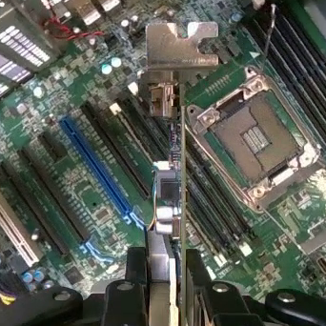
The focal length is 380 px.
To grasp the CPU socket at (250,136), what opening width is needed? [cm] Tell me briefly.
To grasp the CPU socket at (250,136), the gripper must open about 7.5 cm.
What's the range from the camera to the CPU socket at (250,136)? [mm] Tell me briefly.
The CPU socket at (250,136) is at a depth of 295 mm.
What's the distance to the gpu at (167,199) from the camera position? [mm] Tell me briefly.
Looking through the camera, the gpu at (167,199) is about 147 mm away.
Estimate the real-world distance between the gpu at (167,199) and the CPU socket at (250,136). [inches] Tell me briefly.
The gpu at (167,199) and the CPU socket at (250,136) sit about 6.7 in from each other.
